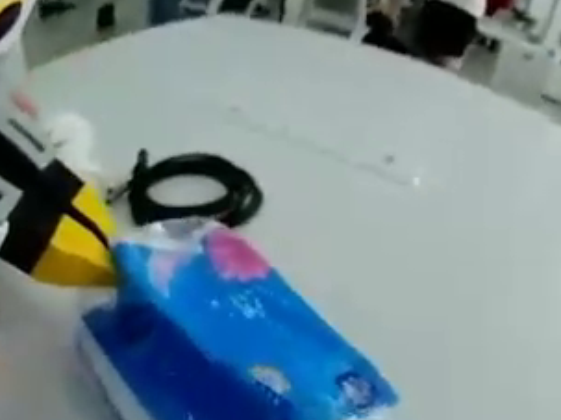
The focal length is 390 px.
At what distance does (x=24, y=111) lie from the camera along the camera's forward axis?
0.17m

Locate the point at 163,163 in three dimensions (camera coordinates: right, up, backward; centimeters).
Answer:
(-10.6, 4.5, -34.8)

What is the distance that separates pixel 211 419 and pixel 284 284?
2.95 inches

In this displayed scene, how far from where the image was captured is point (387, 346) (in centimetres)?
22.7

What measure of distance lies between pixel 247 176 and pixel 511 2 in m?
5.56

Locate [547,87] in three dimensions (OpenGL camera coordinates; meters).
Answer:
(1.966, 1.052, -2.407)

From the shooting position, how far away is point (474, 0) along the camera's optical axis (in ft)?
6.55

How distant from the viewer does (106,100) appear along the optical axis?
0.50 meters

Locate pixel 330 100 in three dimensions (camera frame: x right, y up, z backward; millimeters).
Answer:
(68, 159, -549)

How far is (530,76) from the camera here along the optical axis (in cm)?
232.6

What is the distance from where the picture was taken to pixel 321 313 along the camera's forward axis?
24.4 cm

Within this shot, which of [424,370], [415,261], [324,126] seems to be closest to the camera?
[424,370]

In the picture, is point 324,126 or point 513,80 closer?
point 324,126

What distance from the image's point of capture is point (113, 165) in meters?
0.37

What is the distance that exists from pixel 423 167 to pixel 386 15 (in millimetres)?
2359

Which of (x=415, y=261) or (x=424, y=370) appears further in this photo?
(x=415, y=261)

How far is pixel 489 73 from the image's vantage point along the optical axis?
2547mm

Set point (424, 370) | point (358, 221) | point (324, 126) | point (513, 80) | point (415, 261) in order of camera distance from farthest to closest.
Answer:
1. point (513, 80)
2. point (324, 126)
3. point (358, 221)
4. point (415, 261)
5. point (424, 370)

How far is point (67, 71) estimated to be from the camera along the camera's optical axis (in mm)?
627

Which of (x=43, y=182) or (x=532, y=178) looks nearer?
(x=43, y=182)

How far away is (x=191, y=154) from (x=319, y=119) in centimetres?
19.2

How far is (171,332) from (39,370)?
0.11 metres

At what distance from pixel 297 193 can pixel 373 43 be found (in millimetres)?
2346
